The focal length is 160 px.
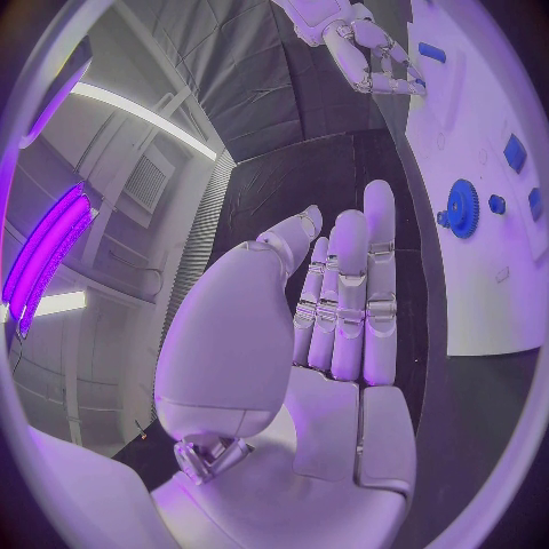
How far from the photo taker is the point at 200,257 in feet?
4.617

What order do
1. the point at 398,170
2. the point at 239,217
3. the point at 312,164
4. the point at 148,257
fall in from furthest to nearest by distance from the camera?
1. the point at 148,257
2. the point at 239,217
3. the point at 312,164
4. the point at 398,170

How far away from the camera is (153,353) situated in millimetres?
1340

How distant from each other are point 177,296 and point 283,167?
143.6cm

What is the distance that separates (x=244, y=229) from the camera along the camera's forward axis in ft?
3.763

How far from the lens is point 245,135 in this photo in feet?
3.837

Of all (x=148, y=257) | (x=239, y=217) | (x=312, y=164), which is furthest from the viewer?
(x=148, y=257)

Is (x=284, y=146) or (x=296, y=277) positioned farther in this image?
(x=284, y=146)

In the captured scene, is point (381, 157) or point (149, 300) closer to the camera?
point (381, 157)

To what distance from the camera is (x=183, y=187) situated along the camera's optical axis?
1844mm

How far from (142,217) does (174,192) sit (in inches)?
21.09

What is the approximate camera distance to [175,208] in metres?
1.761

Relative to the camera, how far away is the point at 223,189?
1.546 meters

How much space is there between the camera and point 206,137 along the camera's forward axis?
1951mm

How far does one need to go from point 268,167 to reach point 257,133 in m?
0.277

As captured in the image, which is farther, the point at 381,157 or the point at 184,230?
the point at 184,230

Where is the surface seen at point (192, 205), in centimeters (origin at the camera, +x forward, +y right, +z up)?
(177.6, -109.9, 73.2)

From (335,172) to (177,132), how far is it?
163.5 cm

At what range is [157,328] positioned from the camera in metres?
1.422

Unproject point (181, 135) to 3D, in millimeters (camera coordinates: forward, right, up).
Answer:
(1259, -1057, 1237)

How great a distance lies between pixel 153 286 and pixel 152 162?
52.81 inches

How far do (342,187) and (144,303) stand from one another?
84.69 inches

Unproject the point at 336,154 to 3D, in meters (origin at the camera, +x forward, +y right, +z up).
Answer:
(0.891, 0.404, 0.654)
